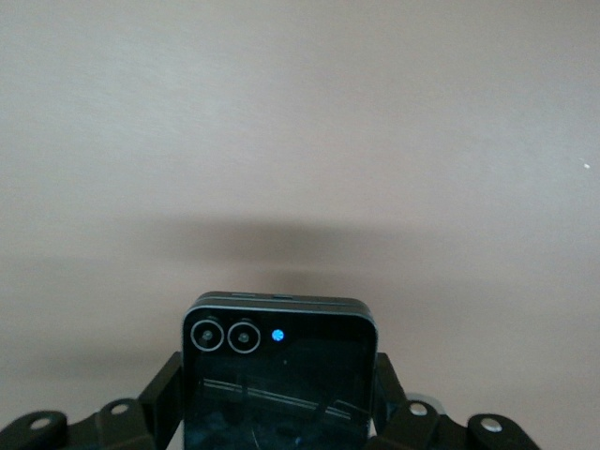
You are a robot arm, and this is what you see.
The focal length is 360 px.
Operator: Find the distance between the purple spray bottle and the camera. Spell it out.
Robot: No purple spray bottle in this image.
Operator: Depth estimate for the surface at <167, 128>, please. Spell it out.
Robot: Twenty-five centimetres.
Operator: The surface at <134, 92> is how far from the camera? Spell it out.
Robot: Twenty-four centimetres.
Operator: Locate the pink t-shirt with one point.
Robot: No pink t-shirt in this image.
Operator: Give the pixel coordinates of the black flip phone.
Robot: <278, 374>
